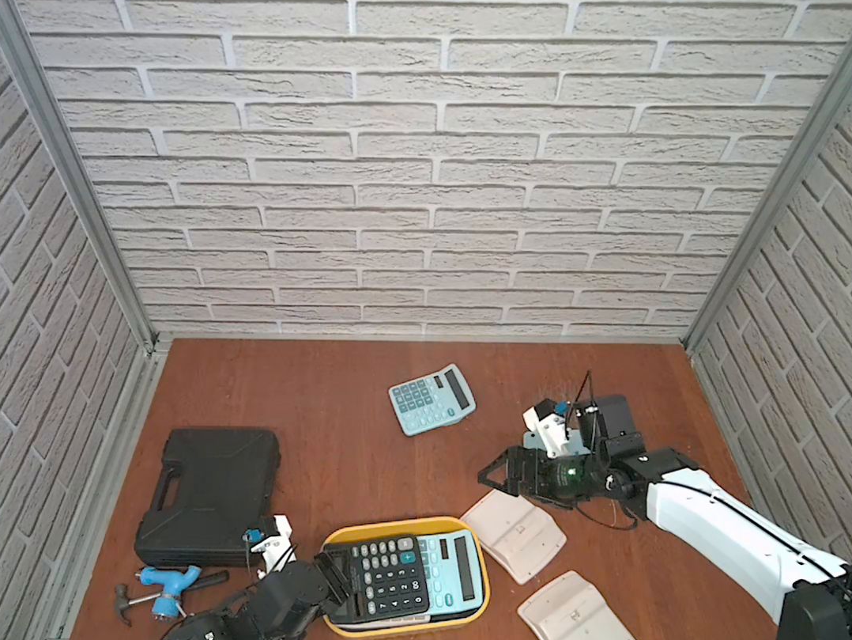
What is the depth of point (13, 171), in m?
0.83
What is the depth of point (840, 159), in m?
0.87
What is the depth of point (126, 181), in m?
0.99
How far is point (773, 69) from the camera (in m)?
0.85
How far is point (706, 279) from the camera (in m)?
1.15
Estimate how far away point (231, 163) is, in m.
0.96
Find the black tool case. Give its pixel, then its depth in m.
(215, 484), 0.945 m
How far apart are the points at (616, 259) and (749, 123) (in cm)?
29.7
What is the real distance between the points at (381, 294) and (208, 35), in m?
0.53
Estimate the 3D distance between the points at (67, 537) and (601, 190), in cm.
110.5
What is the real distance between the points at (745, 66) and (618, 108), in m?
0.18
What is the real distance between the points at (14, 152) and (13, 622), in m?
0.69
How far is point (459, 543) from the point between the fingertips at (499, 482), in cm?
11.1
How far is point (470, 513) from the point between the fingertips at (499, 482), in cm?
12.8
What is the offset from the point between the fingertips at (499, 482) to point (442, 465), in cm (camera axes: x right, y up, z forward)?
-7.0, 0.4, 17.7
